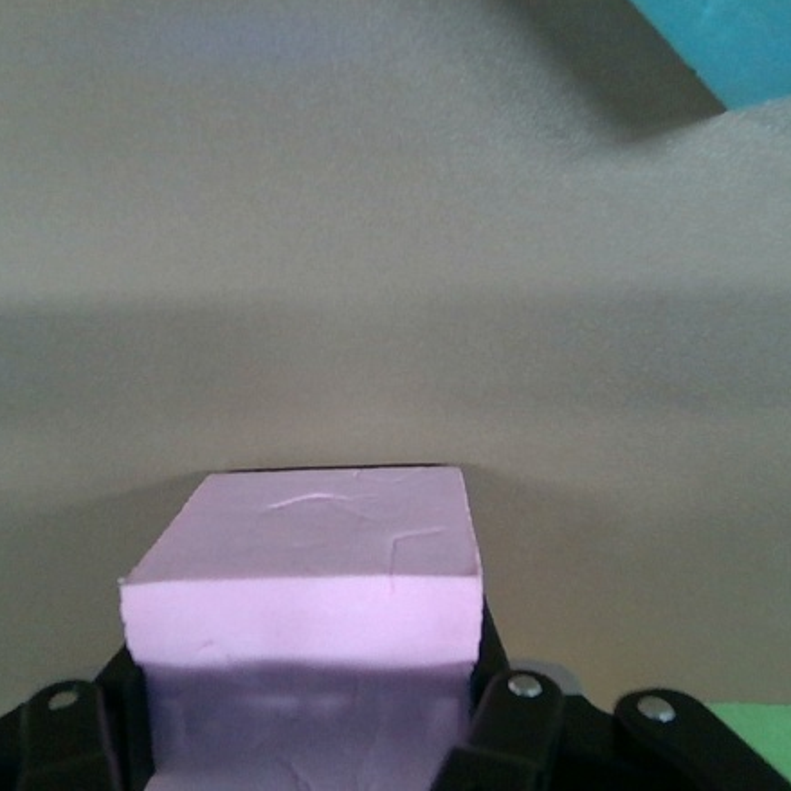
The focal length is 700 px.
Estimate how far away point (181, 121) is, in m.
0.164
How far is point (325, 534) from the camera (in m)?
0.134
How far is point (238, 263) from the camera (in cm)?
17.1
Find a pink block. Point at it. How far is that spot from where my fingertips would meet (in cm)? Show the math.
Where the fingertips would meet: pixel (322, 615), depth ~ 16.4 cm
Pink block: pixel (301, 611), depth ~ 11.5 cm
Forward = object depth - fingertip depth = 11.5 - 16.4 = -4.9 cm
Right of the fingertips ~ 0.0 cm
Down from the fingertips ~ -1.8 cm
Straight-line distance = sqrt(forward**2 + right**2 + down**2) = sqrt((-4.9)**2 + 0.0**2 + (-1.8)**2) = 5.2 cm
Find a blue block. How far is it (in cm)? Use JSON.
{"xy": [779, 11], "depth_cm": 11.8}
